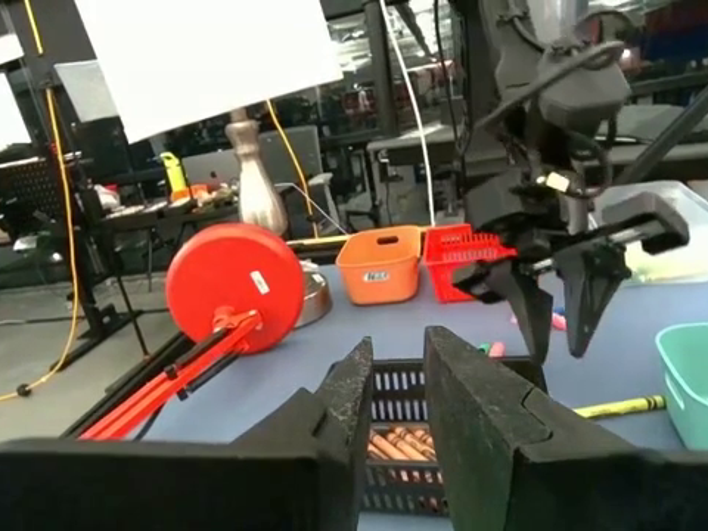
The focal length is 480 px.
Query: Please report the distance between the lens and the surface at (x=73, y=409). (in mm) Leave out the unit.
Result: 2065
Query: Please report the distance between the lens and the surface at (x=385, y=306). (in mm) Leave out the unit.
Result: 599
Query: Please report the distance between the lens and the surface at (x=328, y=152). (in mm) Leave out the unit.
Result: 3213
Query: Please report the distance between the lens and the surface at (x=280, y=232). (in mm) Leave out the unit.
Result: 586
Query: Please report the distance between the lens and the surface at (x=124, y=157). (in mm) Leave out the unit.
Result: 2436
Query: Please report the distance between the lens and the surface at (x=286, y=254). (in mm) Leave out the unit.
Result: 499
